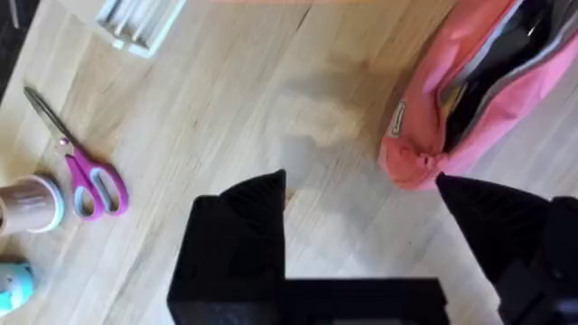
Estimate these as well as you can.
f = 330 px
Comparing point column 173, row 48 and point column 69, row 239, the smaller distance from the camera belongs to point column 173, row 48.
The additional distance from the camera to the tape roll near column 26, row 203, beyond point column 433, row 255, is 6.7 centimeters.
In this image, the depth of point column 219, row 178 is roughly 40.2 centimeters.
